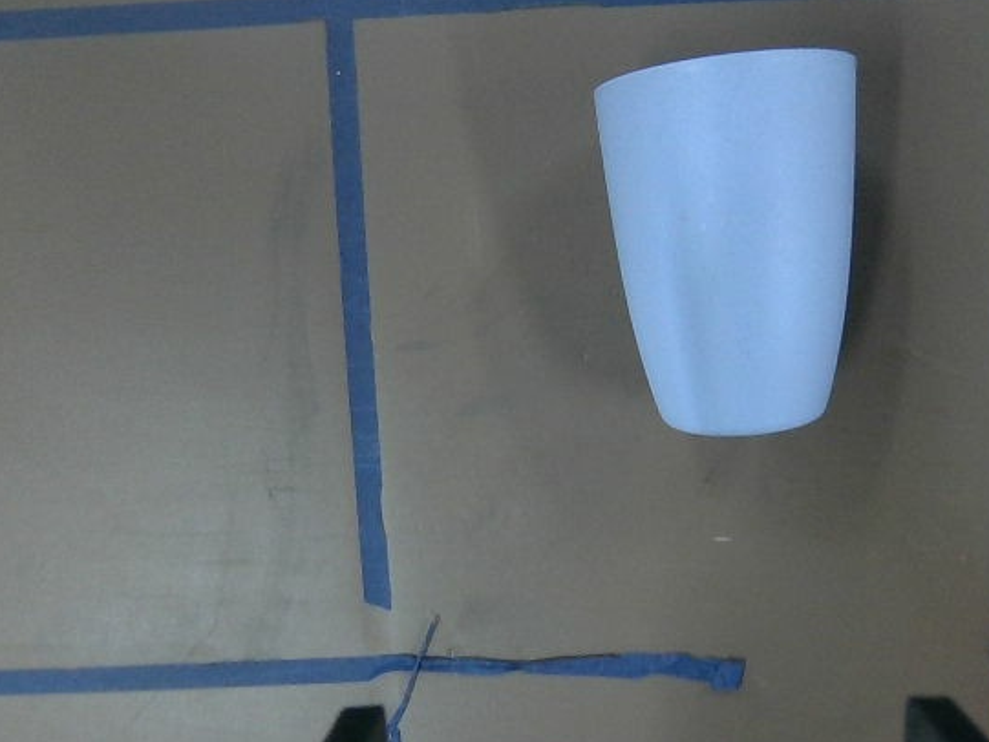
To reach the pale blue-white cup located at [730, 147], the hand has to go right.
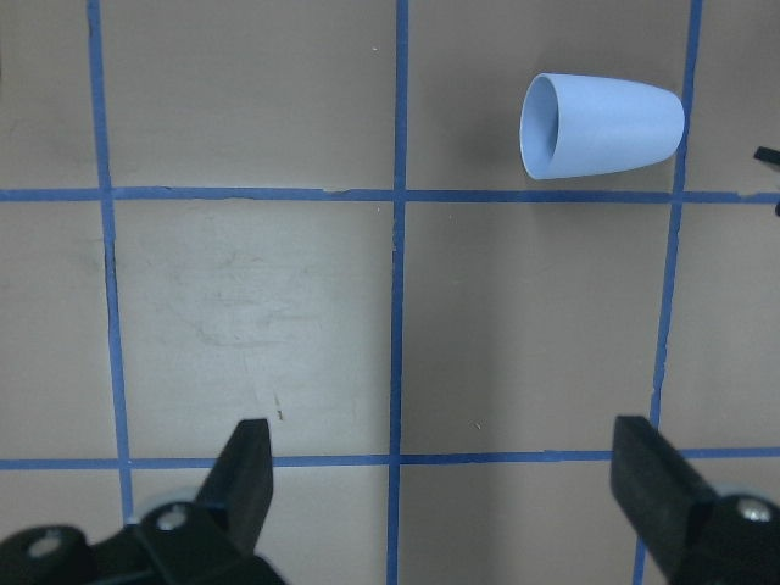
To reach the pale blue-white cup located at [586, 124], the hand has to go right.
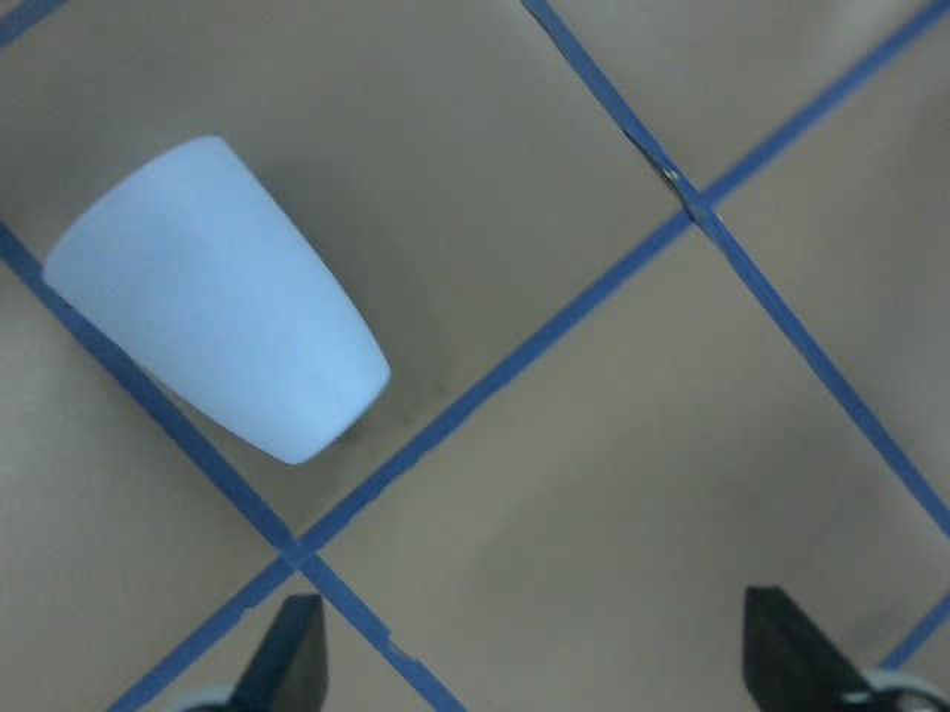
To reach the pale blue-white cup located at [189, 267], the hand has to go left.
